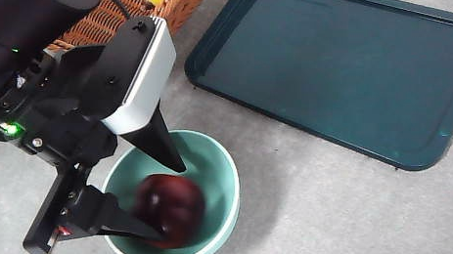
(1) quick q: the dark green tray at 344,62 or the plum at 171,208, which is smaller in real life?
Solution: plum
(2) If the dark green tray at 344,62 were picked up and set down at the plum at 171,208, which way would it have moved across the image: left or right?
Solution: left
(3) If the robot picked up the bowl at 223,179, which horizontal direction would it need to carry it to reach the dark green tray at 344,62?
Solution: right
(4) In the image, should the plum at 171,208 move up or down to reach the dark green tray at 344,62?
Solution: up
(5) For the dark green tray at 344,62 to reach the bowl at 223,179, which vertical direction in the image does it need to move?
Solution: down
